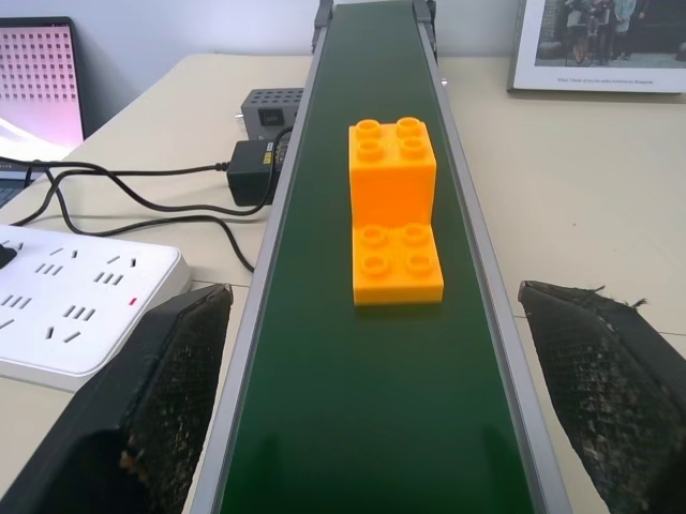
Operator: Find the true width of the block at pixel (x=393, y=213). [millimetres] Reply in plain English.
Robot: To grasp the block at pixel (x=393, y=213), the gripper must open about 29 millimetres.
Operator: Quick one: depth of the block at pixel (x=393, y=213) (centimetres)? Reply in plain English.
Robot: The range from the camera to the block at pixel (x=393, y=213) is 15.4 centimetres.
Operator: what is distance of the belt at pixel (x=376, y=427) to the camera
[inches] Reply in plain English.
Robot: The distance between the lens and the belt at pixel (x=376, y=427) is 4.5 inches.
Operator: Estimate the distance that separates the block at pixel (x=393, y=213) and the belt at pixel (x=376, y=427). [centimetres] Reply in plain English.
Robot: Straight-line distance, the block at pixel (x=393, y=213) to the belt at pixel (x=376, y=427): 7.4 centimetres.
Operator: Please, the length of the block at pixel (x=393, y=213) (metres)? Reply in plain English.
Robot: In real life, the block at pixel (x=393, y=213) is about 0.068 metres long.
